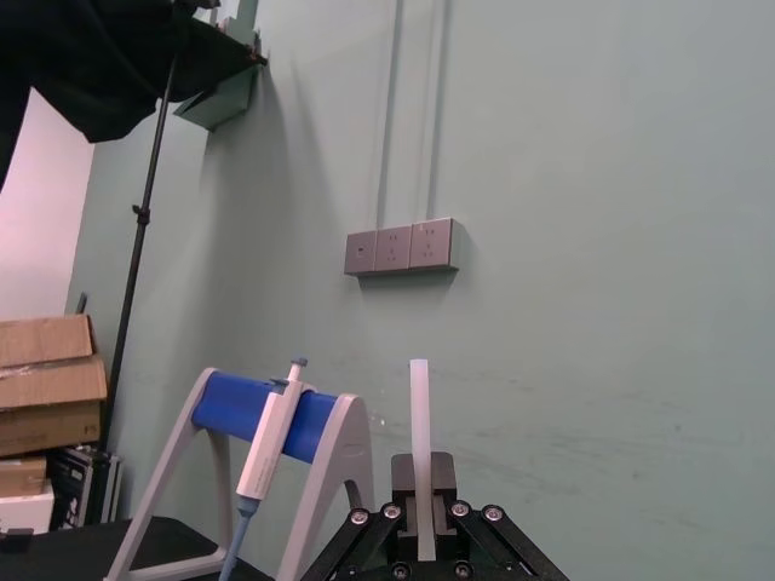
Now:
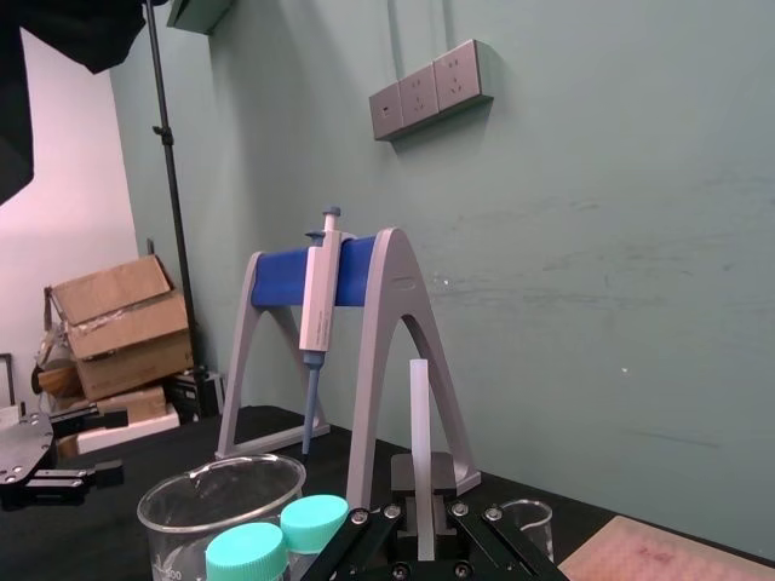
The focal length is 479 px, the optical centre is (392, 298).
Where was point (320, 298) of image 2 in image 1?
[269, 445]
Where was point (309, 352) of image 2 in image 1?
[245, 499]
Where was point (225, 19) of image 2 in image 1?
[230, 123]
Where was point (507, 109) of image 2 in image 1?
[469, 283]
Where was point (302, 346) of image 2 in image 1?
[239, 490]
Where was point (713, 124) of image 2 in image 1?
[636, 347]
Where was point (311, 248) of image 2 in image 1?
[272, 394]
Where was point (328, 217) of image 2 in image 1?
[295, 366]
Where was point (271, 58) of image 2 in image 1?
[264, 170]
